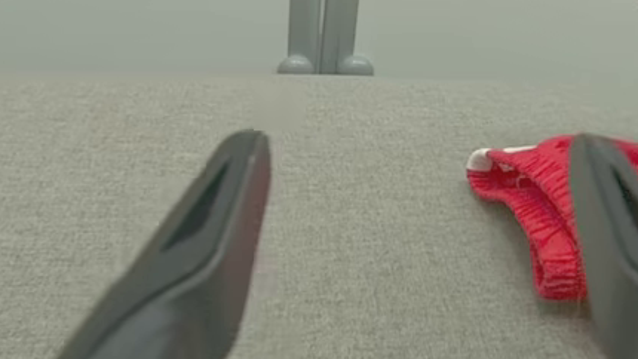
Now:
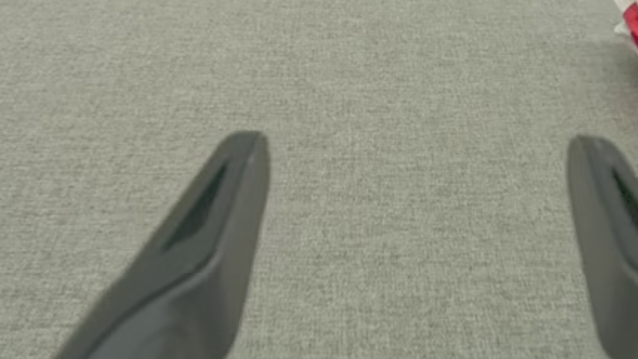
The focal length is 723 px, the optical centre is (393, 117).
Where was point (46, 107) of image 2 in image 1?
out of view
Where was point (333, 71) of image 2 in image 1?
[162, 210]
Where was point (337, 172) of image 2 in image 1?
hidden
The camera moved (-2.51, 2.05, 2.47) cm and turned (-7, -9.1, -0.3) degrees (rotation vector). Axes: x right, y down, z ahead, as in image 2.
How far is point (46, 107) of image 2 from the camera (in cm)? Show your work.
In image 1: out of view, so can't triangulate
Estimated depth ≈ 29.0 cm
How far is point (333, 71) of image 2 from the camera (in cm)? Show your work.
In image 1: (162, 210)
Lens distortion: small
Without the rotation = (162, 210) rotated by (7, 9.1, 0.3) degrees = (285, 118)
Shift in x = 285 - 333 = -48 px
Pixels from centre = 285 - 393 = -108 px
Depth = (focal length * move right - pixels from centre * move ahead) / shift = (723 * (-2.51) - (-108) * 2.47) / (-48) = (-1814.73 - (-266.76)) / (-48) = -1547.97 / (-48) = 32.2 cm
